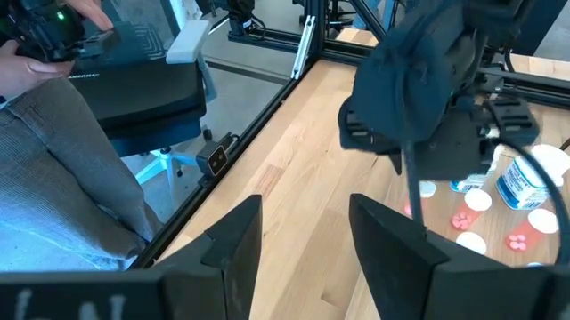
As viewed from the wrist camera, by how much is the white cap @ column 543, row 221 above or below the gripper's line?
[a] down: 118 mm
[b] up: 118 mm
[a] down: 118 mm
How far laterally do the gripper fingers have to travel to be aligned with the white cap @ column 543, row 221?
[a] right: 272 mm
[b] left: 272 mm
[a] right: 272 mm
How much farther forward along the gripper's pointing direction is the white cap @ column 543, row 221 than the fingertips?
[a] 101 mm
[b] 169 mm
[b] 169 mm
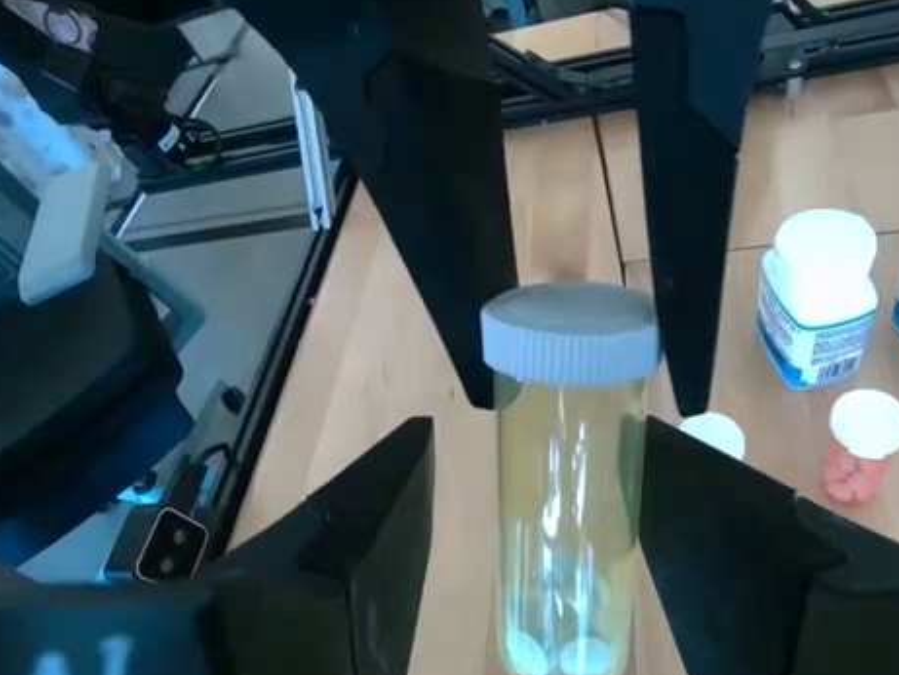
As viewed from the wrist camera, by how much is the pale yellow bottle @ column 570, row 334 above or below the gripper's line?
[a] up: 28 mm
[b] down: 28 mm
[a] up: 28 mm
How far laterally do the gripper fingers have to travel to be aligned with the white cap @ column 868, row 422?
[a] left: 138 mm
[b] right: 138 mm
[b] right: 138 mm
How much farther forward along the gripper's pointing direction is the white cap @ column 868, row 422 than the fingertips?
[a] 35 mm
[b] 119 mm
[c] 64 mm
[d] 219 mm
[b] 119 mm
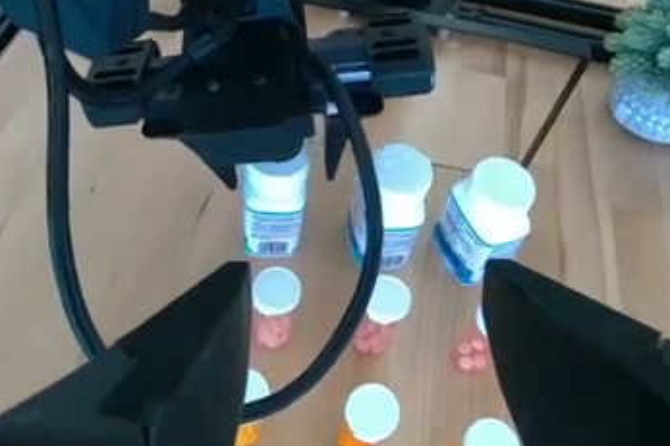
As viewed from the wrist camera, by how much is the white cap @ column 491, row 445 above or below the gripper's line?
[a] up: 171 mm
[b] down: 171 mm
[b] down: 171 mm
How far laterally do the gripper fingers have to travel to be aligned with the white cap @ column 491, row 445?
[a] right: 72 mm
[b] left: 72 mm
[a] right: 72 mm
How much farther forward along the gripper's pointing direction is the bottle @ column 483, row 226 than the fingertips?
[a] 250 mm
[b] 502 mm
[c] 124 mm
[a] 250 mm
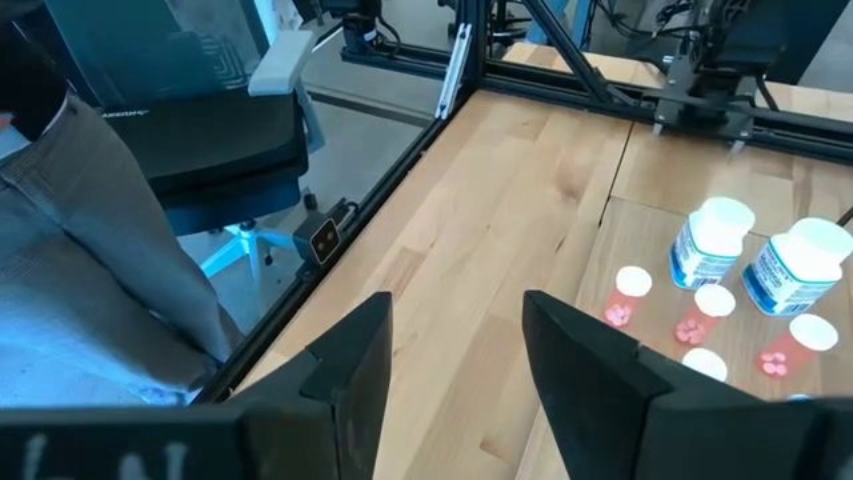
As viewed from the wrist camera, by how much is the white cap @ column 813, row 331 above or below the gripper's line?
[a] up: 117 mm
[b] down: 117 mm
[b] down: 117 mm
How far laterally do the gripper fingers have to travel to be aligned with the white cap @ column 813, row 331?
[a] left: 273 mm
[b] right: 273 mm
[b] right: 273 mm
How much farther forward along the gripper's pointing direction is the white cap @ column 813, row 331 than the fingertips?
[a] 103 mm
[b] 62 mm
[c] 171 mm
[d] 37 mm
[c] 171 mm
